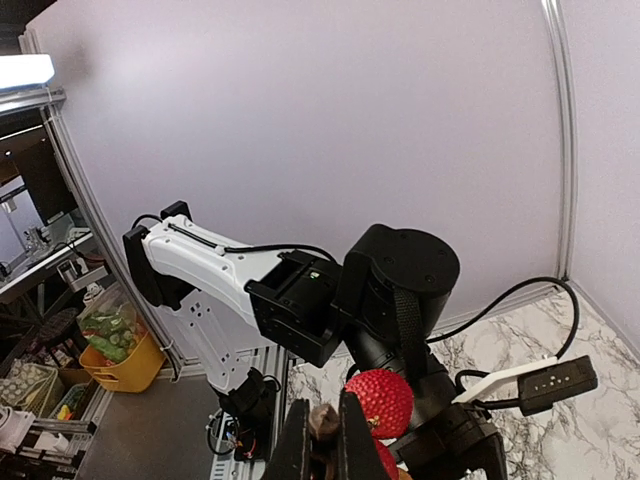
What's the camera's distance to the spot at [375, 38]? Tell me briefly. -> The scene depth at the spot at [375, 38] is 52.5 centimetres.
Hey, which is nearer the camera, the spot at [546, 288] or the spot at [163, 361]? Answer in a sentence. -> Between the spot at [546, 288] and the spot at [163, 361], the one that comes first in depth is the spot at [546, 288].
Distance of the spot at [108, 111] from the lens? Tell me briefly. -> The depth of the spot at [108, 111] is 56.6 centimetres.
